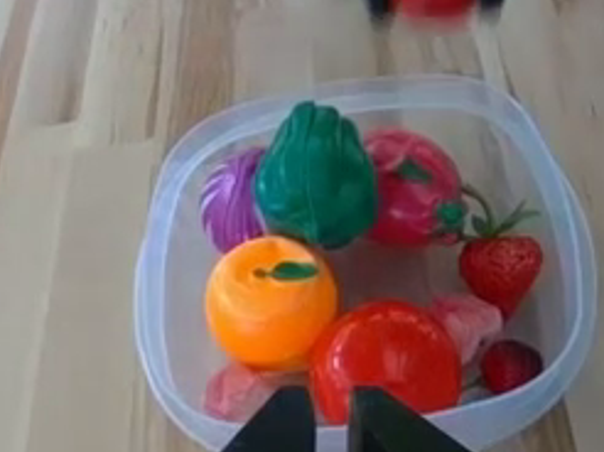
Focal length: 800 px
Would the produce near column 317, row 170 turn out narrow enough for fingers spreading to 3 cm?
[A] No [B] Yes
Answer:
[A]
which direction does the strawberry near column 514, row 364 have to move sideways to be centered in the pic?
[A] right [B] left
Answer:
[B]
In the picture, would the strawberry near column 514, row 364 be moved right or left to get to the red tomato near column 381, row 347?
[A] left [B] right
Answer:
[A]
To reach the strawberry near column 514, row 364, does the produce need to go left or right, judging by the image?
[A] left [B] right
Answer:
[B]
